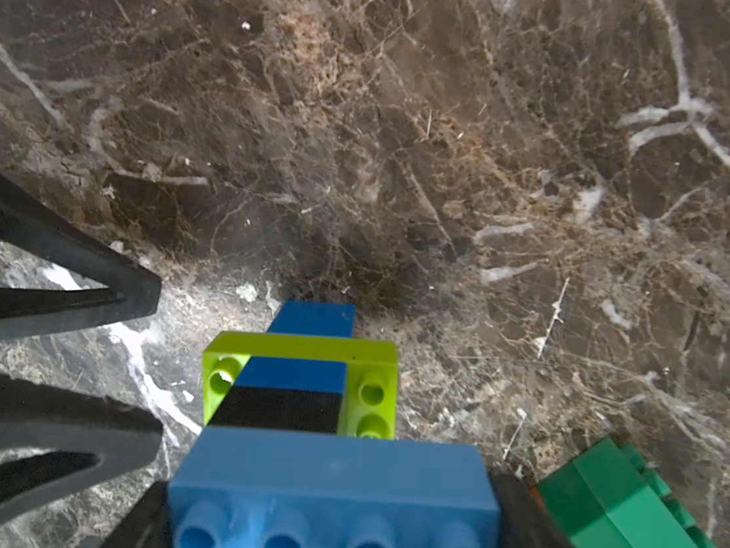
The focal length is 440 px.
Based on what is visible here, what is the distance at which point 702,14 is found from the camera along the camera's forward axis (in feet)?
0.56

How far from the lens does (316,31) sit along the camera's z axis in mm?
174

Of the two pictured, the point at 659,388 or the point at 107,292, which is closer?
the point at 107,292

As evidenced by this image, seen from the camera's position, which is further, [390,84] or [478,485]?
[390,84]

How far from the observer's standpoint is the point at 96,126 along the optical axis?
0.601ft

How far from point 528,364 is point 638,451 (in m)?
0.06

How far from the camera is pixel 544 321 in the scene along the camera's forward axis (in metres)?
0.20

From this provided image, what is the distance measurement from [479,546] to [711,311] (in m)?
0.17

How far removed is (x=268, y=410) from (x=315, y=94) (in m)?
0.12

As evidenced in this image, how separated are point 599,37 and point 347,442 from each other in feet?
0.55

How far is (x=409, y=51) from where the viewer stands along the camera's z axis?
0.575ft

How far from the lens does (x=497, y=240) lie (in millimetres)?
191

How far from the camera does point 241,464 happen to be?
0.306 feet

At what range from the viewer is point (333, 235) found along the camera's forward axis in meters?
0.19

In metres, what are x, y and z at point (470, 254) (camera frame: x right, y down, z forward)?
(0.044, -0.008, 0.193)

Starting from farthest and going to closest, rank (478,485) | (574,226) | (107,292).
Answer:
(574,226)
(107,292)
(478,485)

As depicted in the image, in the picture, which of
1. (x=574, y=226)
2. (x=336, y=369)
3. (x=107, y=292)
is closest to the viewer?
(x=336, y=369)

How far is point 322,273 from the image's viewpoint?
196 mm

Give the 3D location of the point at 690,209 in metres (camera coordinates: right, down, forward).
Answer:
(0.130, -0.025, 0.187)

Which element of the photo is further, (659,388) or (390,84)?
(659,388)

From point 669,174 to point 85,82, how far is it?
24.5 cm

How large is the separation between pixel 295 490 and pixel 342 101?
14.0 cm

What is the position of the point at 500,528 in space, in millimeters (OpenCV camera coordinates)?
(25, 44, 88)
